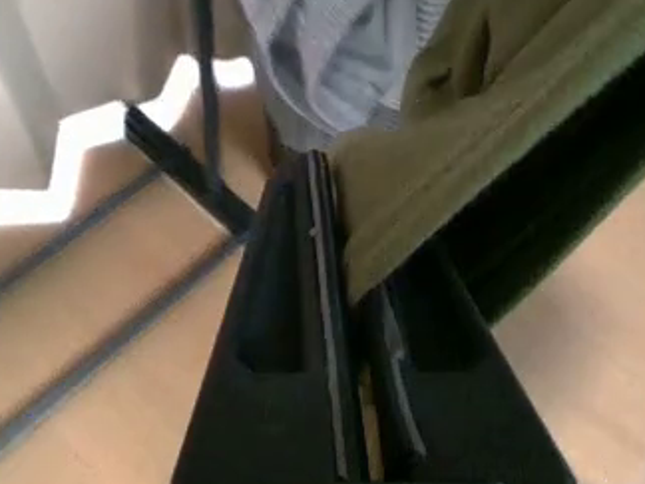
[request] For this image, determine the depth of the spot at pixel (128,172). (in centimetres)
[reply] 92.6
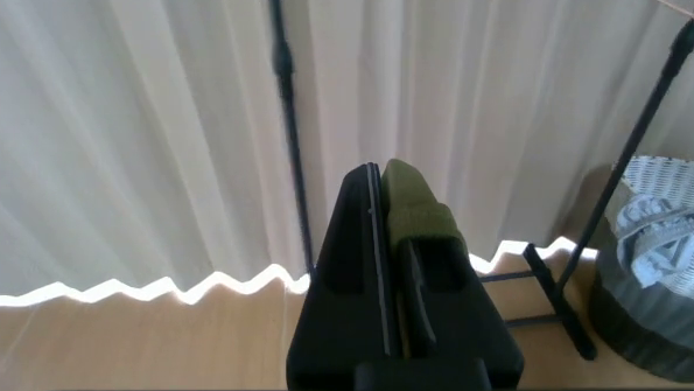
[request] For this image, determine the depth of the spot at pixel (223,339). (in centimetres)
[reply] 119.4
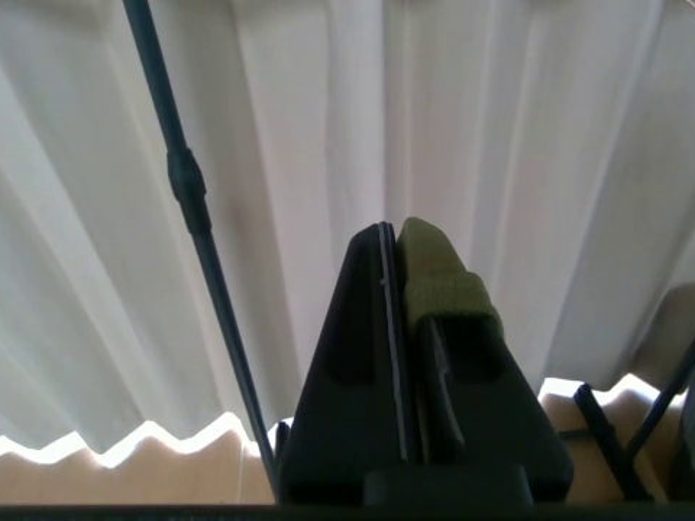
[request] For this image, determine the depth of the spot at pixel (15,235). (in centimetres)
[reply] 77.6
